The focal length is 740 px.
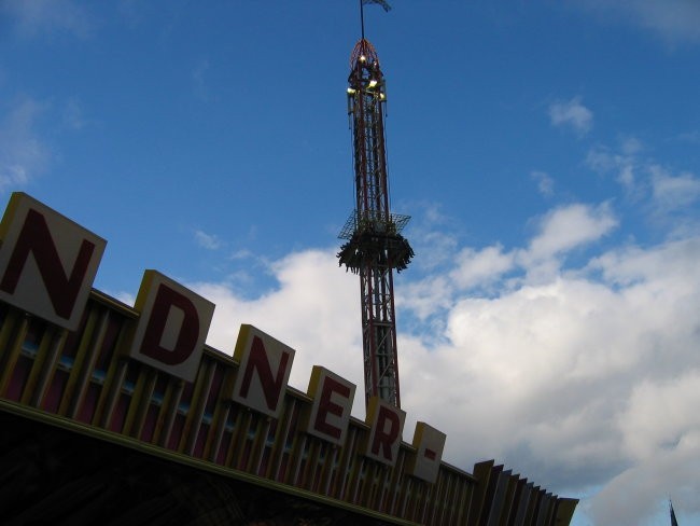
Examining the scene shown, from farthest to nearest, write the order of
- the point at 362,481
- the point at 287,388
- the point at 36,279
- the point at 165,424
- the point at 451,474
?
the point at 451,474, the point at 362,481, the point at 287,388, the point at 165,424, the point at 36,279

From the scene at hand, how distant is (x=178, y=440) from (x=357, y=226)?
45761 mm

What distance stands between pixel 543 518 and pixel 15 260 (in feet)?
135

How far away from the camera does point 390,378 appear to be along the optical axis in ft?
210

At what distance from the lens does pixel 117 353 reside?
21984mm

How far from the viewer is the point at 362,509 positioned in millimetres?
28188

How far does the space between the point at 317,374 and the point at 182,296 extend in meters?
8.13

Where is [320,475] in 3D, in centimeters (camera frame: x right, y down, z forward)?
(-121, 867, 3034)

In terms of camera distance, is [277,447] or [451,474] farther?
[451,474]

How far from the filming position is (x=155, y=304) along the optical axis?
886 inches

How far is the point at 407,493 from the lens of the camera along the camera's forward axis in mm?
36156

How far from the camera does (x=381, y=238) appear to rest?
6706cm

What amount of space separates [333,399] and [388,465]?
18.8 feet

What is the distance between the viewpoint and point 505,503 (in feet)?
146

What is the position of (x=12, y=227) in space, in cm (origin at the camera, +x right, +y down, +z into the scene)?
(-832, -86, 1834)

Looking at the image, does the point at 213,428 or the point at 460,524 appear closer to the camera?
the point at 213,428

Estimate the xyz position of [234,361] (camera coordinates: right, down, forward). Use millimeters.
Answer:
(-3986, 3393, 25641)

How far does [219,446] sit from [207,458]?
1.88ft

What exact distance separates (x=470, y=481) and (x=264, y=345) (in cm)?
2040

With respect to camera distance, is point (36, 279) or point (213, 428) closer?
point (36, 279)

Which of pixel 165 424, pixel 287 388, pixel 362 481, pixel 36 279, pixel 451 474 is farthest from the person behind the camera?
pixel 451 474

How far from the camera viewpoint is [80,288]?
66.2ft

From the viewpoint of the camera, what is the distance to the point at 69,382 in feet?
68.0
